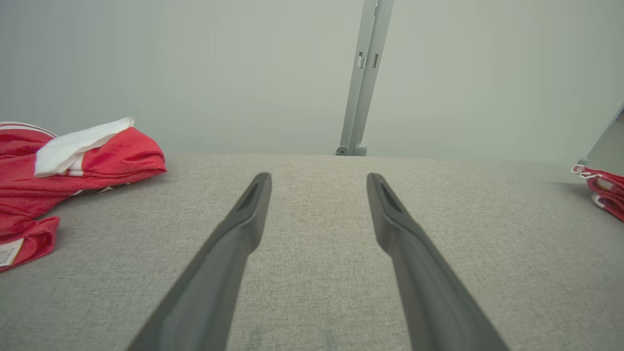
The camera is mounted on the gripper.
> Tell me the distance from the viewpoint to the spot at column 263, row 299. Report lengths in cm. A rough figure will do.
17
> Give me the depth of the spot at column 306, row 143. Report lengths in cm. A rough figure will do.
59
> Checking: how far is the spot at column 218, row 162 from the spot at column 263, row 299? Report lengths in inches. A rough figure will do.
8
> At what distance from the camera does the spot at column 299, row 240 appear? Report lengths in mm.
216
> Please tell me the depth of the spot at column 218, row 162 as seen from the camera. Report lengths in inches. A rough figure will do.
12
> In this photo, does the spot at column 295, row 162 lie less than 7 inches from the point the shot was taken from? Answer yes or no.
No
